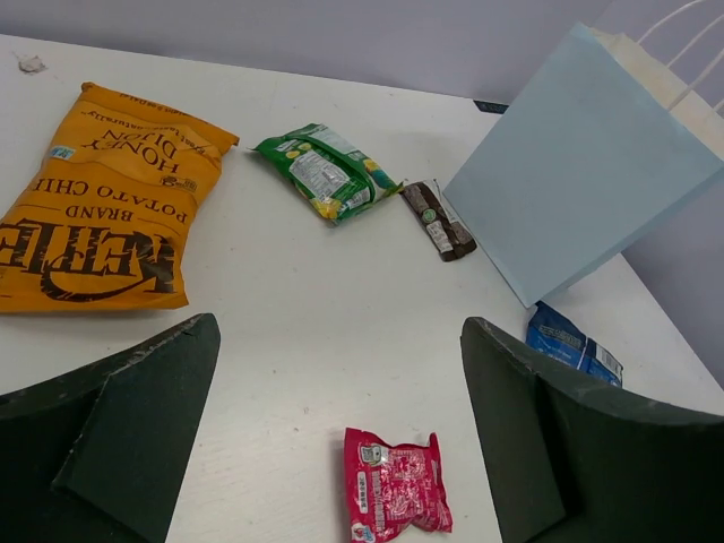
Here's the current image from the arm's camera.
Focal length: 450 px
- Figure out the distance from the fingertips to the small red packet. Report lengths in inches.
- 11.1 in
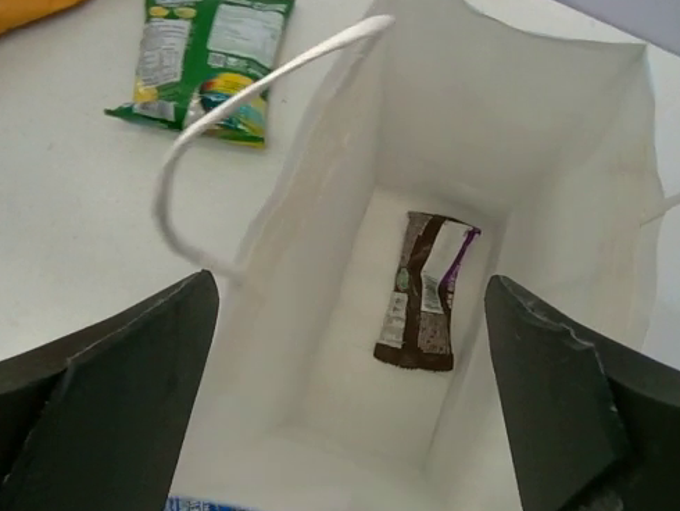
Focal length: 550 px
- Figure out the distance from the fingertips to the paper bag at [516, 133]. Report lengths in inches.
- 7.3 in
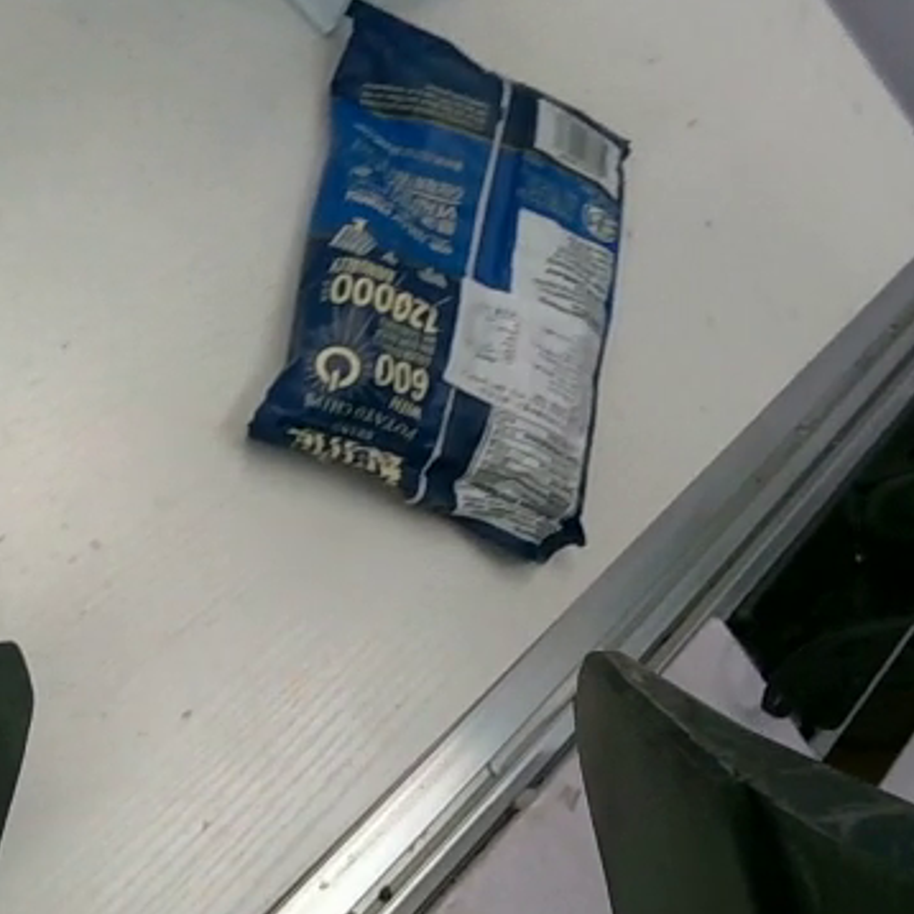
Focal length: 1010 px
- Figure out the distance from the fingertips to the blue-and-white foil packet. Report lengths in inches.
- 11.5 in
